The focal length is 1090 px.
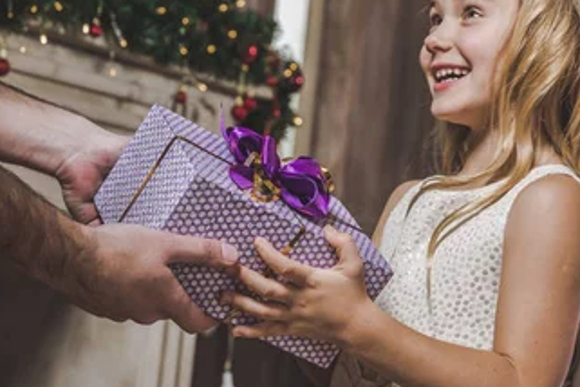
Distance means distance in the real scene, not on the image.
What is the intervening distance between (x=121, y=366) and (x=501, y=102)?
1.74m

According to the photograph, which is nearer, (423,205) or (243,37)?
(423,205)

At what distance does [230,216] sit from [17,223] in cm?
25

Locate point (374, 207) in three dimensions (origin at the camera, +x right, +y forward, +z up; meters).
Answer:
(0.34, 4.29, -0.05)

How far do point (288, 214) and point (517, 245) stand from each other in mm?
294

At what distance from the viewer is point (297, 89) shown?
324cm

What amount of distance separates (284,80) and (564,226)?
6.37 ft

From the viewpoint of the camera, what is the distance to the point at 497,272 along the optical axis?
1.40m

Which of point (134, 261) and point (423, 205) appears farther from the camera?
point (423, 205)

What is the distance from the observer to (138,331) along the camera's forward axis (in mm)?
2968

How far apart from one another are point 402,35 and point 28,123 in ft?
9.71

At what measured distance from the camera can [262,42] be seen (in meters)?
3.06

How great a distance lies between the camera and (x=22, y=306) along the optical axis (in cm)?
303

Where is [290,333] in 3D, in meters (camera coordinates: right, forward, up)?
(0.00, 1.28, -0.17)

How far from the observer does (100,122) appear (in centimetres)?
270

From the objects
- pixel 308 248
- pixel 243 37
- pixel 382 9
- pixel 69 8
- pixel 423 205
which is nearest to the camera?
pixel 308 248

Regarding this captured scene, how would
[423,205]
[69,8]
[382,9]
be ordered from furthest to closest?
[382,9], [69,8], [423,205]

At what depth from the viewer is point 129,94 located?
2760 mm

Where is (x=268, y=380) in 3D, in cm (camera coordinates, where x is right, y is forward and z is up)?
(-8, 379, -65)

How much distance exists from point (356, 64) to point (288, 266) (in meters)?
3.05

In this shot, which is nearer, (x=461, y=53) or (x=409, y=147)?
(x=461, y=53)

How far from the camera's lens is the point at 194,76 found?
2.95 m

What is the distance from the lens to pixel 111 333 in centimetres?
298
